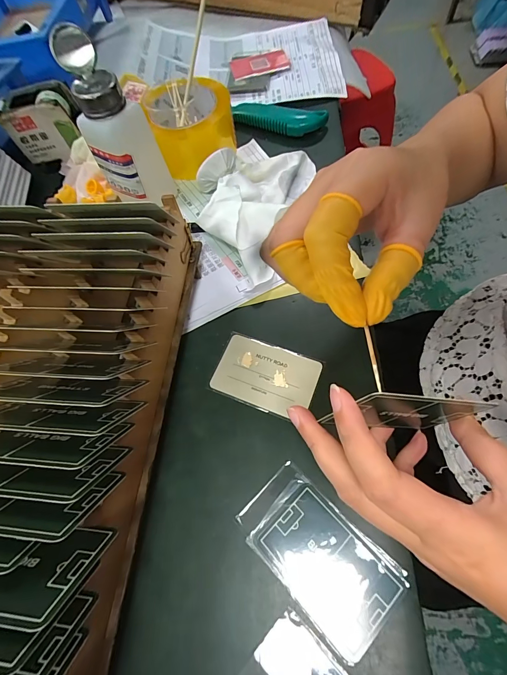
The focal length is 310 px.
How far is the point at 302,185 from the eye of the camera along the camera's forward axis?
357 millimetres

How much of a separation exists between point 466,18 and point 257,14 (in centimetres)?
203.5

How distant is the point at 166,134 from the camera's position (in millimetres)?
342

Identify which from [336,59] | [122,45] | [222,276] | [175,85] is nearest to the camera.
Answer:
[222,276]

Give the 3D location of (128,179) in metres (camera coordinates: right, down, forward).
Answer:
(-0.126, -0.159, 0.314)

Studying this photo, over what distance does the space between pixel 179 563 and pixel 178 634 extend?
0.122ft

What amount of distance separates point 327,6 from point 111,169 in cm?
47.1

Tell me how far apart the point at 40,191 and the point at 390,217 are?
1.470 feet

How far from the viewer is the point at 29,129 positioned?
0.368 meters

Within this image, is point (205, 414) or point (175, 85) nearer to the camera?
point (205, 414)

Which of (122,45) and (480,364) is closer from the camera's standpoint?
(480,364)

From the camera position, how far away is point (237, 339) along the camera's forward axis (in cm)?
28.5

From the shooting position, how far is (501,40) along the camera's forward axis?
1522 millimetres

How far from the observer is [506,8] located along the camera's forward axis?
5.085 ft

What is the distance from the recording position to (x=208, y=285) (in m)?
0.316

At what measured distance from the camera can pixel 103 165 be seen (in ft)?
1.028

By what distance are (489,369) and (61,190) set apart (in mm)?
513

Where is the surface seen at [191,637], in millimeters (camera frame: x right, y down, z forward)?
(-39, 190, 198)

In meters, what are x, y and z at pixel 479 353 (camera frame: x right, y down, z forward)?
(0.230, 0.016, 0.318)

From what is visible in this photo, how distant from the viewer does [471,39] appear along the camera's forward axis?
5.515ft

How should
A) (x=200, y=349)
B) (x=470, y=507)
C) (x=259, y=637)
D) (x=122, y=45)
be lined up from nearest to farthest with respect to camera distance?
(x=470, y=507), (x=259, y=637), (x=200, y=349), (x=122, y=45)

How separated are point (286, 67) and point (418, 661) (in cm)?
63.8

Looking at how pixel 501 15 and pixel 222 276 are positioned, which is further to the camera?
pixel 501 15
